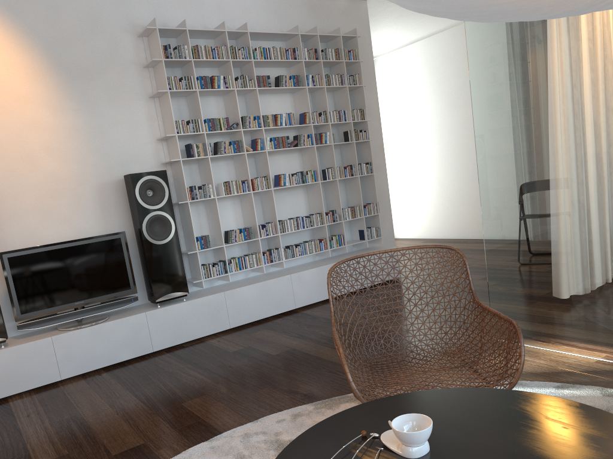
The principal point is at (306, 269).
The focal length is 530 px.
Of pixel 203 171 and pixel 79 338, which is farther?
pixel 203 171

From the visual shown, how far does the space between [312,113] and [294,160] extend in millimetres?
452

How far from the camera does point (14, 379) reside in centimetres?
341

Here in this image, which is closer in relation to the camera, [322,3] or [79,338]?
[79,338]

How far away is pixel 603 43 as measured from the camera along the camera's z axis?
7.76ft

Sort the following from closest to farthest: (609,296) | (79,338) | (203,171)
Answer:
(609,296) → (79,338) → (203,171)

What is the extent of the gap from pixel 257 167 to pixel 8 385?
257 cm

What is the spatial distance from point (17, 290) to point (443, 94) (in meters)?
5.76

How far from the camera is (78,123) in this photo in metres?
3.87

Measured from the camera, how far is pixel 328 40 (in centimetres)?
500

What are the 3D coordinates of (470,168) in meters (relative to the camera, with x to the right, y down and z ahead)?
(2.18, -1.33, 7.01)

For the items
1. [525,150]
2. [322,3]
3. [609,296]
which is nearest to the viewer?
[609,296]

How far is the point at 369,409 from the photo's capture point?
1427mm

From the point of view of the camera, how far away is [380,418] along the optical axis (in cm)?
137

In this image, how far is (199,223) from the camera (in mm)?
4449

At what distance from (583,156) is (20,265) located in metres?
3.43

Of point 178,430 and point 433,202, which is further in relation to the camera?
point 433,202

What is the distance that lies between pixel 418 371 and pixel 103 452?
1.50 metres

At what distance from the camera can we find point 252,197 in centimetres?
447

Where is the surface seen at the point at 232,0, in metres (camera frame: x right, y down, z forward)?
(-0.63, -2.29, 4.51)

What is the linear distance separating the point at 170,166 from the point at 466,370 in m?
2.95

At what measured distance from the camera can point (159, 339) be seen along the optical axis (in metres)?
3.94

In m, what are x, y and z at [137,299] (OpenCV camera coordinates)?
(-1.27, 0.23, 4.00)
